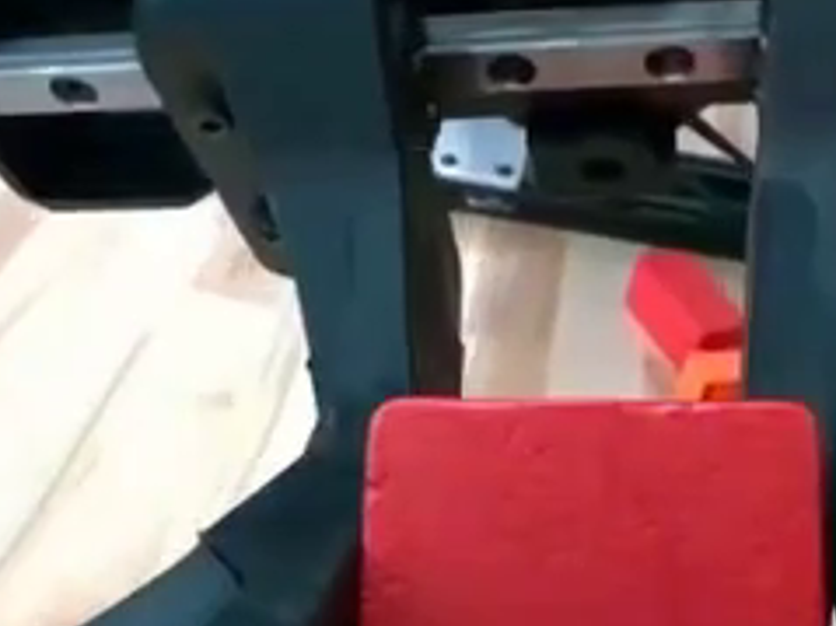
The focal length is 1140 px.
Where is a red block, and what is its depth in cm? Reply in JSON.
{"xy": [687, 316], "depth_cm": 52.8}
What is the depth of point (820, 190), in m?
0.111
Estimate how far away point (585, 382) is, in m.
0.522
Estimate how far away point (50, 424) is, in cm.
45.4
